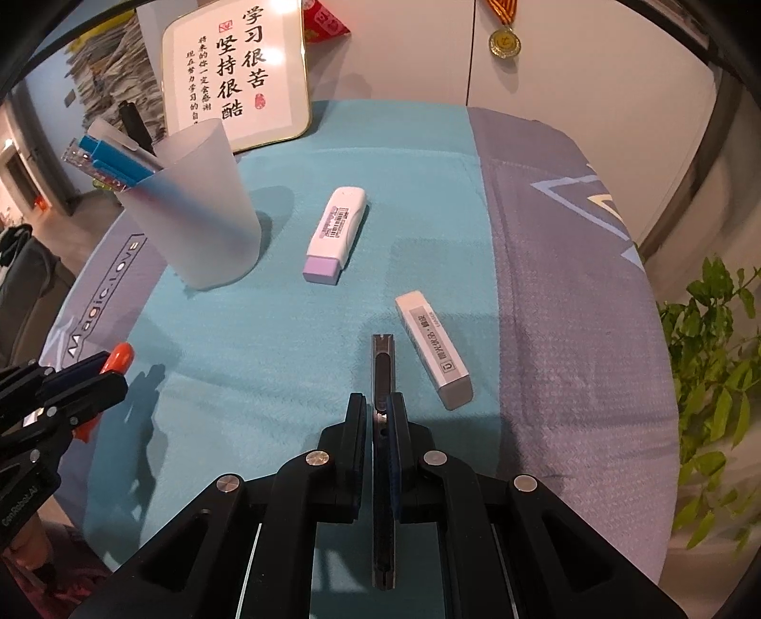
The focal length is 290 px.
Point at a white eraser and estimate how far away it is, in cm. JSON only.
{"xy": [450, 377], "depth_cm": 13.1}
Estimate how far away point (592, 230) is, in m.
0.192
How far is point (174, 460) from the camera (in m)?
0.120
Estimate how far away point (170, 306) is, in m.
0.172
